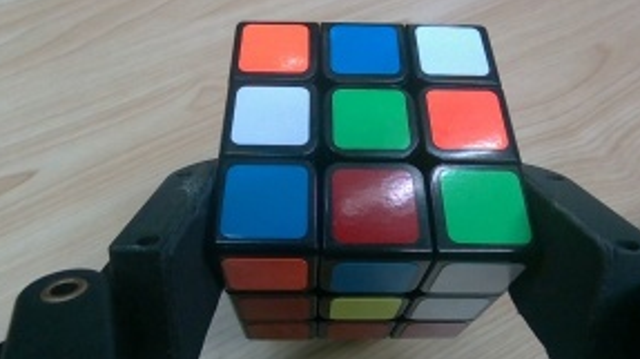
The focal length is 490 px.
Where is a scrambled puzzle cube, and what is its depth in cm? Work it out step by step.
Pixel: (373, 230)
Edges: (217, 180), (520, 180)
Apparent span = 520 - 217 = 303 px
Actual span: about 5.5 cm
Depth = focal length * actual span / apparent span = 490 * 5.5 / 303 = 8.9 cm
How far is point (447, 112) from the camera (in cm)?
9.5
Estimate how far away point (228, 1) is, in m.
0.239
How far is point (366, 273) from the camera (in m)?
0.086
